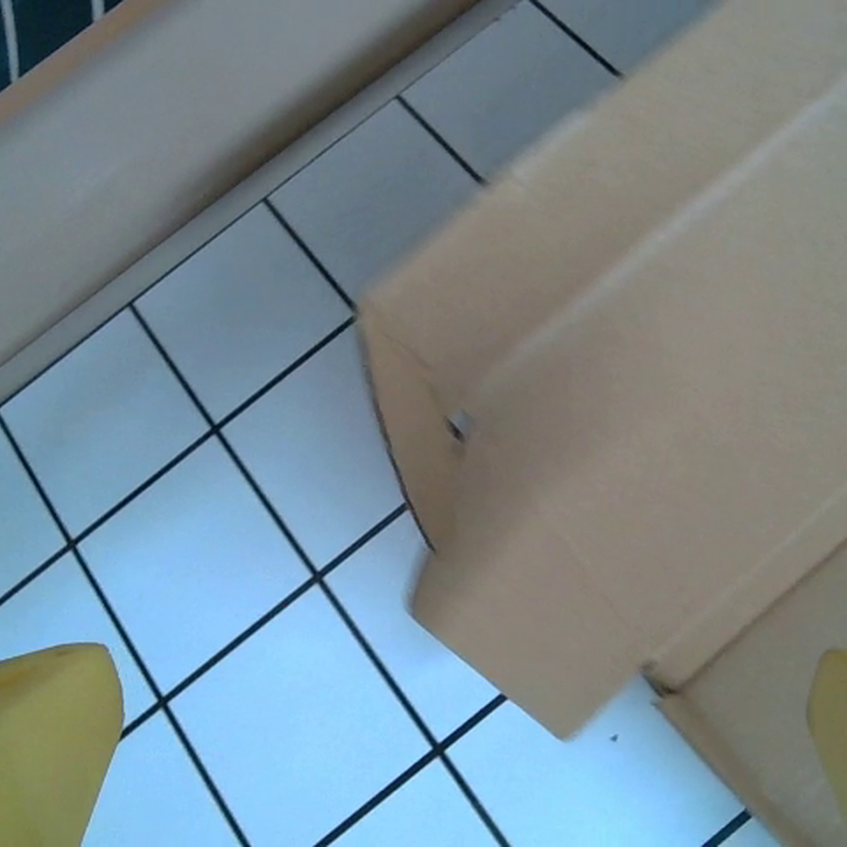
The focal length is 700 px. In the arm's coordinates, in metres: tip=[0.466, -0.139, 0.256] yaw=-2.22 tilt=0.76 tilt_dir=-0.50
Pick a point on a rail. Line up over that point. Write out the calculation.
Rail: at (104, 194)
Where the gripper would land: (534, 650)
Error right in the image ≈ -0.227 m
Error up in the image ≈ 0.237 m
Image right, in the arm's axes = (cos(yaw), sin(yaw)) = (cos(-2.22), sin(-2.22)) = (-0.605, -0.797)
Image up, in the arm's axes = (-sin(yaw), cos(yaw)) = (0.797, -0.605)
Move = error right · image right + error up · image up = -0.227 · (-0.605, -0.797) + 0.237 · (0.797, -0.605) = (0.326, 0.038) m
Goal = tip + move = (0.466, -0.139) + (0.326, 0.038) = (0.792, -0.101) m
Length of the move = √(0.326² + 0.038²) = 0.328 m
Lined up before the move (within 0.02 m)? 0.328 ≥ 0.02, so no
